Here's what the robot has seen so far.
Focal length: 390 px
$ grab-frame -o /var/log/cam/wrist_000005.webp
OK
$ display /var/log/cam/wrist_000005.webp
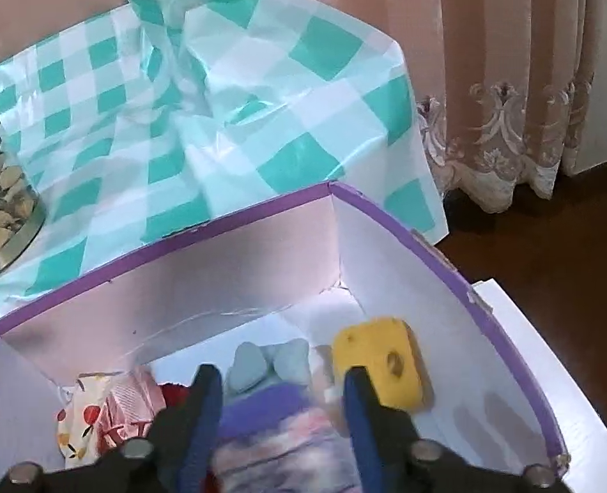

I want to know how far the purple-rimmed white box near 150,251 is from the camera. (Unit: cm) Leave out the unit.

26.3

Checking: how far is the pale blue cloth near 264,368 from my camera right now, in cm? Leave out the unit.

28.0

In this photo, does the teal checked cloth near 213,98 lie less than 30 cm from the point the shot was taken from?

No

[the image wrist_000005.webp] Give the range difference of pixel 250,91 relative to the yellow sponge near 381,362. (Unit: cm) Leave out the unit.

11.3

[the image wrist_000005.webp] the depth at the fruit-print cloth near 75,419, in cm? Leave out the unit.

26.1

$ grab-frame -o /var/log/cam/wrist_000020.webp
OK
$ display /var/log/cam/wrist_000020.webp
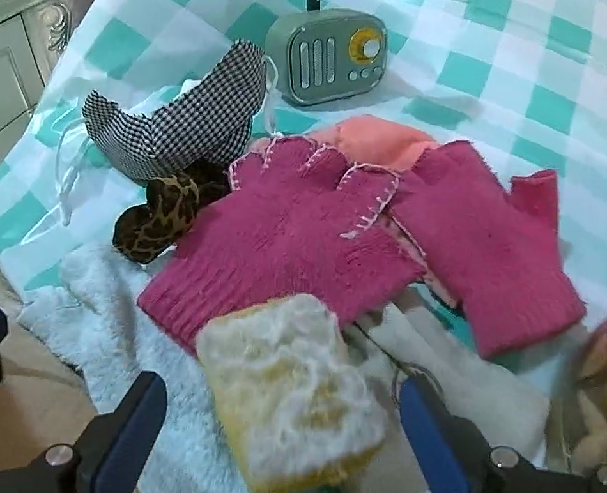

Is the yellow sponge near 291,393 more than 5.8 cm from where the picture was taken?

Yes

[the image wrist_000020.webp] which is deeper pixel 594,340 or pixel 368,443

pixel 594,340

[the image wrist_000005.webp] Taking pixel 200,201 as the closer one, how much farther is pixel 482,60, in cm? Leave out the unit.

44.4

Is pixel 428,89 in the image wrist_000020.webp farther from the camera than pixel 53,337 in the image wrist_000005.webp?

Yes

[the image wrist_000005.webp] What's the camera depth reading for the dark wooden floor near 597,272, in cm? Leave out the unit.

89.5

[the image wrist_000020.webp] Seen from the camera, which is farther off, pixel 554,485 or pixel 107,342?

pixel 107,342

